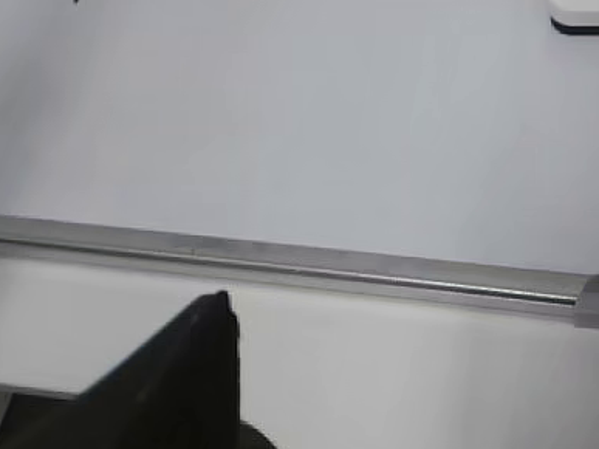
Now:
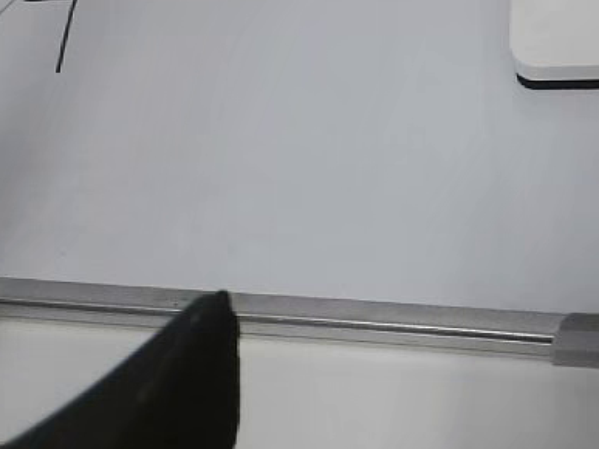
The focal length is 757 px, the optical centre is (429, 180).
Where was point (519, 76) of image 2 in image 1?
[553, 20]
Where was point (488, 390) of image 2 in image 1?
[506, 351]
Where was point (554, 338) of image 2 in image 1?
[577, 300]
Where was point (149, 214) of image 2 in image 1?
[167, 155]
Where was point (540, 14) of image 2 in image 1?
out of view
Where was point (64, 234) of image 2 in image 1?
[83, 173]
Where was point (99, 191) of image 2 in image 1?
[118, 129]
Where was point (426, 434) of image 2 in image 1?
[441, 391]
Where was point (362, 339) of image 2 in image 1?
[380, 293]
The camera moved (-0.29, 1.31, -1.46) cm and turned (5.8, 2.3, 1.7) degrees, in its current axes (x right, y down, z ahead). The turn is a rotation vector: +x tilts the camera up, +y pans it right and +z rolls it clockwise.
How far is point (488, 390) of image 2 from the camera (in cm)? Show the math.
In image 1: (506, 351)
Lens distortion: small
Corrected for the turn = (506, 351) rotated by (-5.8, -2.3, -1.7) degrees = (483, 431)
Shift in y = 431 − 390 = 41 px
Pixels from centre = 431 − 180 = 251 px
Depth = (focal length × move down − pixels from centre × move ahead) / shift = (757 × 1.31 − 251 × (-1.46)) / 41 = (991.67 − (-366.46)) / 41 = 1358.13 / 41 = 33.1 cm
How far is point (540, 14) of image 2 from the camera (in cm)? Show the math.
In image 1: out of view, so can't triangulate
Depth ≈ 42.0 cm
